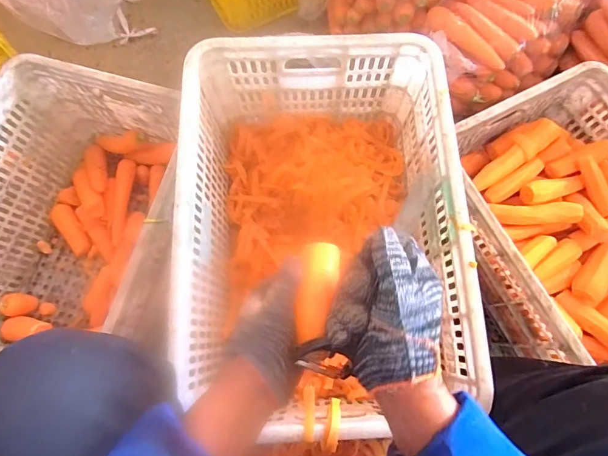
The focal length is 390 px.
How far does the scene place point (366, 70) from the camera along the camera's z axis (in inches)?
28.87

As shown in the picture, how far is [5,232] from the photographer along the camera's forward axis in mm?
785

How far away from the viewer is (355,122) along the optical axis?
893 millimetres

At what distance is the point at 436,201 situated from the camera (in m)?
0.653

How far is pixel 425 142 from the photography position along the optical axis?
0.710 m

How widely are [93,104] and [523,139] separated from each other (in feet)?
2.820

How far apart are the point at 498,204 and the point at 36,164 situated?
918 mm

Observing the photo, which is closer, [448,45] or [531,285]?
[531,285]

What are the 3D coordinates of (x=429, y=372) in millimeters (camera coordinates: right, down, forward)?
(95, 110, 299)

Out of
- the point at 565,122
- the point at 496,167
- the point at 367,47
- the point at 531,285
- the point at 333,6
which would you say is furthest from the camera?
the point at 333,6

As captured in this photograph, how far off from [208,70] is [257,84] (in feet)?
0.327

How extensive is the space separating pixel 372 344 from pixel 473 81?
2.494 ft

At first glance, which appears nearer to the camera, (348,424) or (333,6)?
(348,424)

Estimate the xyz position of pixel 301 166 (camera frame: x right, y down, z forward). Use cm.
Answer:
(-0.5, -13.2, 83.7)

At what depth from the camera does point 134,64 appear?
1033 mm

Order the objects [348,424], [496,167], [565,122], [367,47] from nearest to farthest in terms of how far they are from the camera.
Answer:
[348,424] < [367,47] < [496,167] < [565,122]

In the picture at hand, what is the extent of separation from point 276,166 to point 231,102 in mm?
156

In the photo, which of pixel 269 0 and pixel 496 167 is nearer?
pixel 496 167

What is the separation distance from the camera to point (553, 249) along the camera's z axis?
0.706 metres

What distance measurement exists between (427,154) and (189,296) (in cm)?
46.5

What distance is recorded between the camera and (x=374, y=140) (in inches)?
34.81

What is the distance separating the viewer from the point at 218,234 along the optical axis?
2.473 feet

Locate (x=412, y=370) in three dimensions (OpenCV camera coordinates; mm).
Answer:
(81, 106, 292)
